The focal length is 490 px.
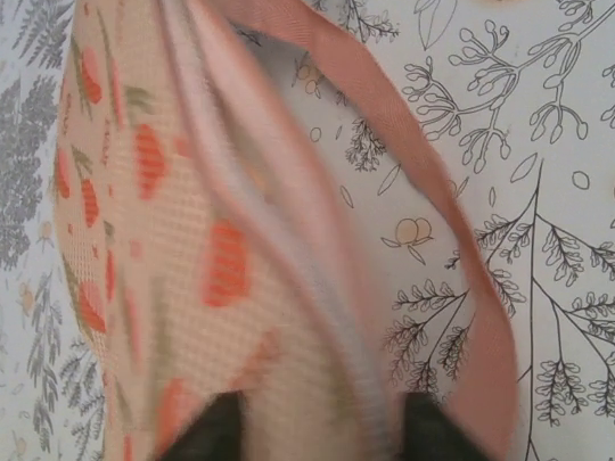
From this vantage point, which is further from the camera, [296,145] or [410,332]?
[410,332]

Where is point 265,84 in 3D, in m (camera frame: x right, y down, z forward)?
(-0.012, -0.041, 0.141)

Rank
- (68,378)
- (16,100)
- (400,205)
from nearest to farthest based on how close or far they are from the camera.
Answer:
(400,205), (68,378), (16,100)

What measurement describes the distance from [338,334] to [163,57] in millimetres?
95

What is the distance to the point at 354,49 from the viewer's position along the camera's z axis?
0.204 metres

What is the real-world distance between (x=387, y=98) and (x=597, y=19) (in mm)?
73

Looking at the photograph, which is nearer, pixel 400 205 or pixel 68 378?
pixel 400 205

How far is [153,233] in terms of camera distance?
0.137 metres

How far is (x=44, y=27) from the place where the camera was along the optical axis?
1.233ft

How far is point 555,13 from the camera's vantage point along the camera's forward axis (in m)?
0.163

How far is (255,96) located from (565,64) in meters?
0.101

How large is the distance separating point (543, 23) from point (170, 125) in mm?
126

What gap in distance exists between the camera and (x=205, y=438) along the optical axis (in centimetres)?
7.1

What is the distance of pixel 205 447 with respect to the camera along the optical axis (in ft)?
0.227

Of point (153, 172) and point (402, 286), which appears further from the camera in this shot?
point (402, 286)

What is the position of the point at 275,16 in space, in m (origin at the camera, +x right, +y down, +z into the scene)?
(-0.013, -0.086, 0.201)

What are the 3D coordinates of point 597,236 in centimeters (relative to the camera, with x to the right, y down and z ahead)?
(8.5, 0.2, 14.4)

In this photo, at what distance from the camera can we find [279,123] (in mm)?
136

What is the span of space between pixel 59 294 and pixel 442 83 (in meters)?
0.251

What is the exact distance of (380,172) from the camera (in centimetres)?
18.8

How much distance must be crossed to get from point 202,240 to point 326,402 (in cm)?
5.2

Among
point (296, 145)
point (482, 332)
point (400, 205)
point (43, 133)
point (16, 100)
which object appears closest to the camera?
point (296, 145)

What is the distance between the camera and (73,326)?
0.936 ft
